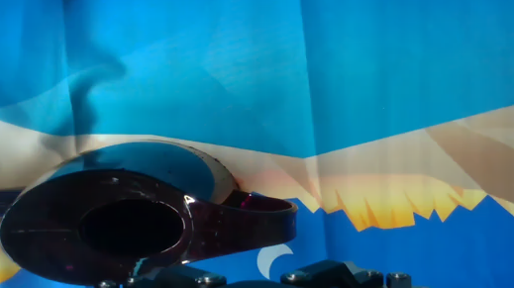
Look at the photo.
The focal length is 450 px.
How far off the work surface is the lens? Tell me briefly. The lens's height over the work surface is 421 millimeters.
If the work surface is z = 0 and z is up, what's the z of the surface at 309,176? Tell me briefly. Measured up from the work surface, the surface at 309,176 is at 0 millimeters.
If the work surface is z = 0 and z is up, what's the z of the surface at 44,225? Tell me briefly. The surface at 44,225 is 153 millimeters above the work surface.
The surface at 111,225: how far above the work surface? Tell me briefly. Relative to the work surface, the height of the surface at 111,225 is 130 millimeters.
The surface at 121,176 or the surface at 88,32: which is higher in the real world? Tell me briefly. Of the surface at 121,176 and the surface at 88,32, the surface at 121,176 is higher.
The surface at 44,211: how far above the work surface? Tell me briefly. Measured up from the work surface, the surface at 44,211 is at 153 millimeters.
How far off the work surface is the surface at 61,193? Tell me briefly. Relative to the work surface, the height of the surface at 61,193 is 151 millimeters.
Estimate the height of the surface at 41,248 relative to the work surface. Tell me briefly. Relative to the work surface, the height of the surface at 41,248 is 153 millimeters.
